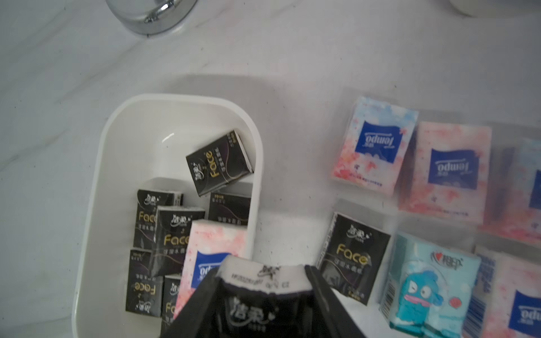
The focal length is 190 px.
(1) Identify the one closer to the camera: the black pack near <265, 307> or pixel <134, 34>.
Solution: the black pack near <265, 307>
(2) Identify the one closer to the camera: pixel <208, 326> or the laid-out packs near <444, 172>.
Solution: pixel <208, 326>
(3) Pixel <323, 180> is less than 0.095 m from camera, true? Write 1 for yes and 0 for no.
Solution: 0
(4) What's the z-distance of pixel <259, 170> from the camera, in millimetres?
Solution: 158 mm
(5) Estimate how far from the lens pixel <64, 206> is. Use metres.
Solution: 0.273 m
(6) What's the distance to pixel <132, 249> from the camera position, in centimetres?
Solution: 21.9 cm
